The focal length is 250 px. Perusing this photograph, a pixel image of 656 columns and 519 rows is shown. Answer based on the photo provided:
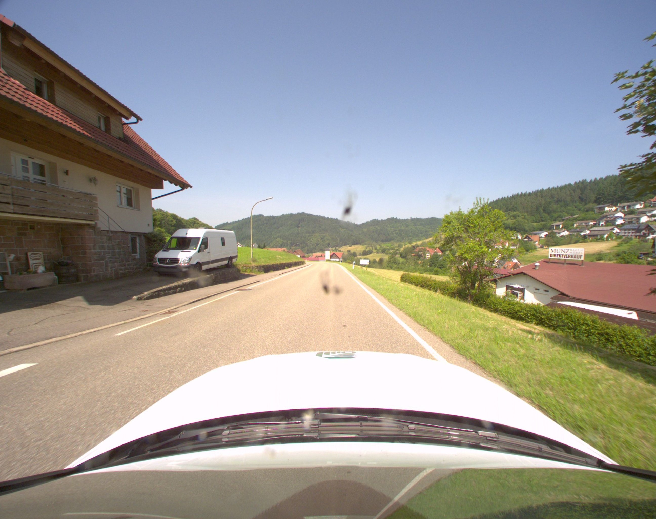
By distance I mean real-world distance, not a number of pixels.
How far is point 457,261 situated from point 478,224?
3.56 m

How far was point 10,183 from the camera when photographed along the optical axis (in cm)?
711

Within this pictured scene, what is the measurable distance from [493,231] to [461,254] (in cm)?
290

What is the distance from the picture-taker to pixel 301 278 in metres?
18.5

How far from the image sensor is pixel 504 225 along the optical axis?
18895mm

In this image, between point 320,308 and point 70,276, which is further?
point 70,276

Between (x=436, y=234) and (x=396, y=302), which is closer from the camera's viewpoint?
(x=396, y=302)

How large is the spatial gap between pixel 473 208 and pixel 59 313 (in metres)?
21.9

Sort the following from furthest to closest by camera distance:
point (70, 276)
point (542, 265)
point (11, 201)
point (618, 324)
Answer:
1. point (542, 265)
2. point (618, 324)
3. point (70, 276)
4. point (11, 201)

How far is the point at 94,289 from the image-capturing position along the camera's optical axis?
9.03 metres

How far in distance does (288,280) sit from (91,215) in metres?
10.5

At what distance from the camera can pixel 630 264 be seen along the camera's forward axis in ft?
93.4

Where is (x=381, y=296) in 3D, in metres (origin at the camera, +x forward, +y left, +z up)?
(9.49, -1.87, -1.48)

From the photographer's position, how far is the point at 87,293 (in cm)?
834

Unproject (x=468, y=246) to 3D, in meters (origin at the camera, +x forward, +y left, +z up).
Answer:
(16.11, -8.93, 0.72)

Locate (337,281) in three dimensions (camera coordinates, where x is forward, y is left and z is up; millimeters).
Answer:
(16034, -296, -1491)

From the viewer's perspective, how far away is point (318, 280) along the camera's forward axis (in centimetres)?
1702

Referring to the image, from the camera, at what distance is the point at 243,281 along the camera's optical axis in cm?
1645

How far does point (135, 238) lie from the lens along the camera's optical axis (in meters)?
14.6

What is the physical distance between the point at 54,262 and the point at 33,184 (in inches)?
114

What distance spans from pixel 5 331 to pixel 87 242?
20.9 feet

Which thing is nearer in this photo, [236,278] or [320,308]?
[320,308]

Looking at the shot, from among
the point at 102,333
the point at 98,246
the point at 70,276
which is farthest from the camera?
the point at 98,246
